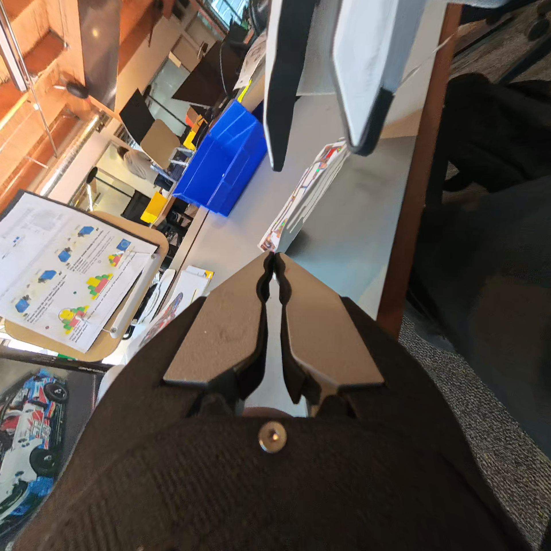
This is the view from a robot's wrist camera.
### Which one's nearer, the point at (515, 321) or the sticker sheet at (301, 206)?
It looks like the point at (515, 321) is nearer.

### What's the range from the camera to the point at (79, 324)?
Close to 51.8cm.

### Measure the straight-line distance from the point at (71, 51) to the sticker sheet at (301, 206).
It comes to 733.1cm.

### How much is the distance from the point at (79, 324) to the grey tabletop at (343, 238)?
~60.7cm

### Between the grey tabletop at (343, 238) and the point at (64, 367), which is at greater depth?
I think the point at (64, 367).

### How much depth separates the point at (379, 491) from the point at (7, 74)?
381.5cm farther.

